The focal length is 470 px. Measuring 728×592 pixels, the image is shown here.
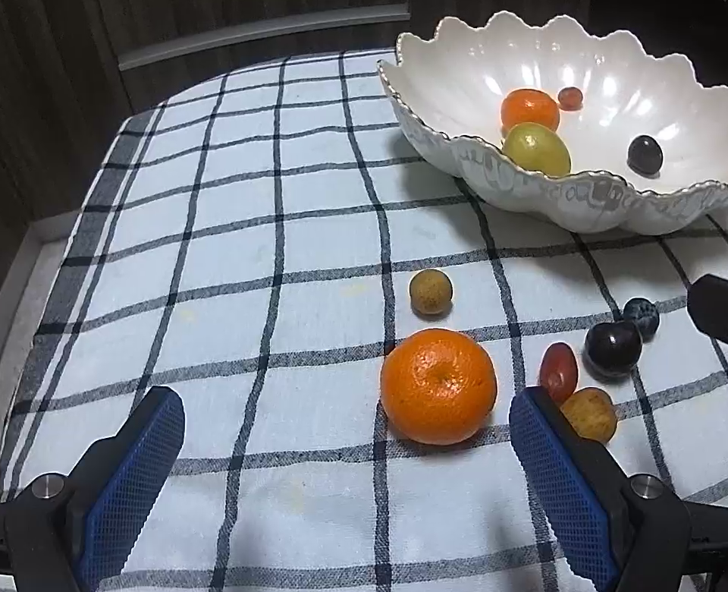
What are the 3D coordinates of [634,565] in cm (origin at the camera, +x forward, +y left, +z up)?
(5.6, -4.4, -4.4)

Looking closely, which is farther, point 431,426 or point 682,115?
point 682,115

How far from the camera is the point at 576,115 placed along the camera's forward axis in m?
0.349

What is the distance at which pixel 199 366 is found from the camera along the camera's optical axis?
219 millimetres

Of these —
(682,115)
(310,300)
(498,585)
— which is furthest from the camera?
(682,115)

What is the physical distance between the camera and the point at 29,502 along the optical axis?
0.201 ft

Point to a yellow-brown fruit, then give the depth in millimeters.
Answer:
[591,412], 168 millimeters

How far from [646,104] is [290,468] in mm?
394

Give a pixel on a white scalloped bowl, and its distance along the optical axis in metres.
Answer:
(686, 114), 0.298 metres

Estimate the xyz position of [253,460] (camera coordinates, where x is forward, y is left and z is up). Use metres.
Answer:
(0.186, 0.046, -0.070)

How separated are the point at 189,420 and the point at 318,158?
21.4 centimetres

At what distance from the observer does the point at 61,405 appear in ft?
0.661

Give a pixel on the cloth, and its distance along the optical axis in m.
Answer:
[275, 221], 0.289 m

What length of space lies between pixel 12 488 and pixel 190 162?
268 mm

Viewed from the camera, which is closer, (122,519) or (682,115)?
(122,519)

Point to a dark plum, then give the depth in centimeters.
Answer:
[612,348], 19.0 centimeters

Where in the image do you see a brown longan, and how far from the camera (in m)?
(431, 291), 0.224 m

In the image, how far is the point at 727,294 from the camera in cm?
10.4

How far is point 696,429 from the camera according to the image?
17.4cm

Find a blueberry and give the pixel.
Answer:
[641, 313]

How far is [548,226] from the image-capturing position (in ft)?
0.897

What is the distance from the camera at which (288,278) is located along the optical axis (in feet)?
0.838

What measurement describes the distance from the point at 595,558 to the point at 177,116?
0.451 m
